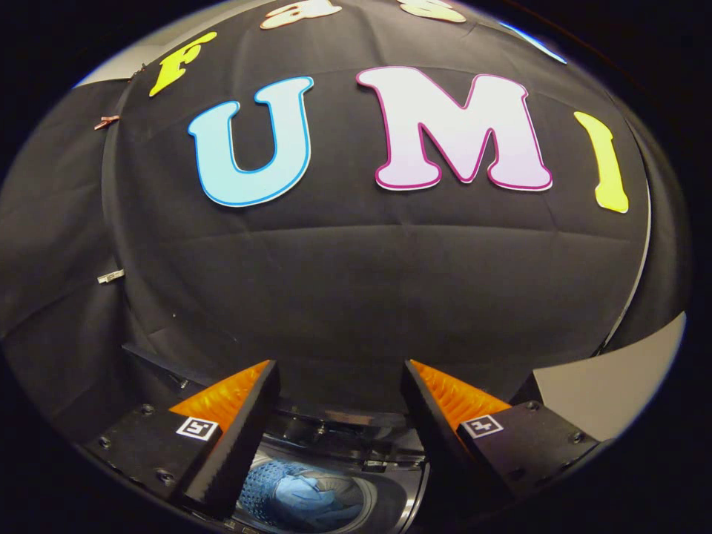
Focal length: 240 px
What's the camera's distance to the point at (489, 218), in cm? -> 38.0cm
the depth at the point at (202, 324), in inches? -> 23.4in
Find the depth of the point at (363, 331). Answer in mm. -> 505mm
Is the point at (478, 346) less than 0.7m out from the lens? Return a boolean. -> True
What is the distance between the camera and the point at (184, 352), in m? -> 0.641m
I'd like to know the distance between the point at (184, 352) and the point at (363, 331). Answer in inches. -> 25.7in
